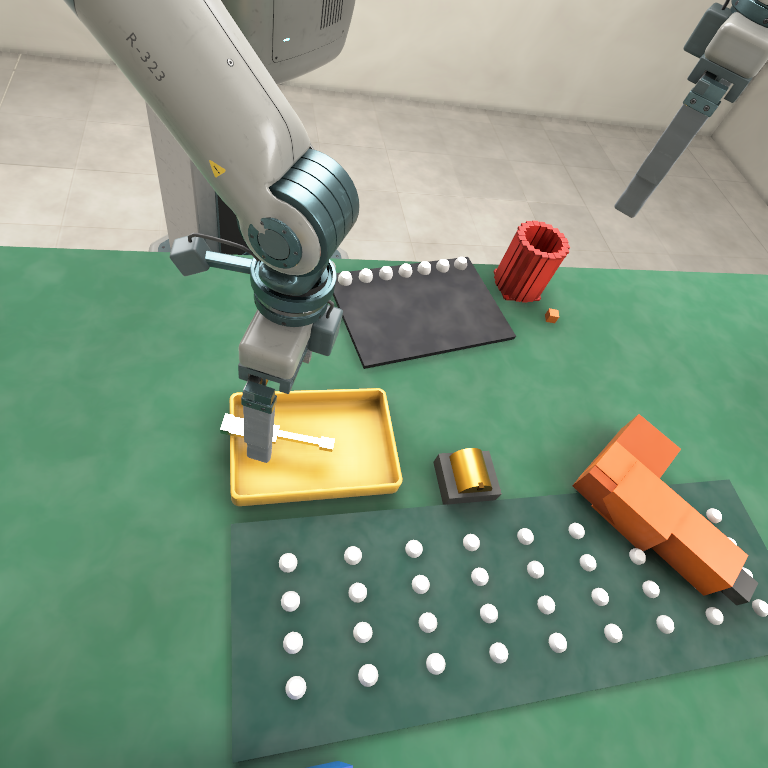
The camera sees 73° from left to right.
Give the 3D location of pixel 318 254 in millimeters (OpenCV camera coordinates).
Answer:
(-45, -89, 359)

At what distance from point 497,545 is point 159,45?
22.80 inches

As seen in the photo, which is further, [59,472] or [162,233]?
[162,233]

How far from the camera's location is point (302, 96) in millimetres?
2424

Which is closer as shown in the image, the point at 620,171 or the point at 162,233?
the point at 162,233

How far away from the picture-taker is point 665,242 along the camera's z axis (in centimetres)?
237.0

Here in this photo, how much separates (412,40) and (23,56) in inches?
64.83

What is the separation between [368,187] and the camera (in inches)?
84.63

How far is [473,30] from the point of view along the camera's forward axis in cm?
237.5

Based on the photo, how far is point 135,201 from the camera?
6.027 feet

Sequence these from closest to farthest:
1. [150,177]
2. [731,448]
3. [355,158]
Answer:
[731,448] < [150,177] < [355,158]

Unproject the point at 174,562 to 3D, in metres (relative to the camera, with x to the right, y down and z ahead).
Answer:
(-0.223, 0.190, 0.555)

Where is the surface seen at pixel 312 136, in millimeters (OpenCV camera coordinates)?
(-310, -1073, 2266)

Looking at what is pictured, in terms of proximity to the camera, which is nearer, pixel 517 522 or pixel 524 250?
pixel 517 522

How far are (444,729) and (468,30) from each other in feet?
8.88

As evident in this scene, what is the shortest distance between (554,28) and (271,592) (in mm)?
2797

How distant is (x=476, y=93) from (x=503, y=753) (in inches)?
110.68

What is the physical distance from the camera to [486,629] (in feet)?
1.90

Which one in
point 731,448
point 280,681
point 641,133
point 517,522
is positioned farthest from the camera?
point 641,133

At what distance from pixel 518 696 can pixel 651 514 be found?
269 mm

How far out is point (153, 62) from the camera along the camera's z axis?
292 millimetres

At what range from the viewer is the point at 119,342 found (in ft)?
2.26

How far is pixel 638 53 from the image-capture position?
8.491ft
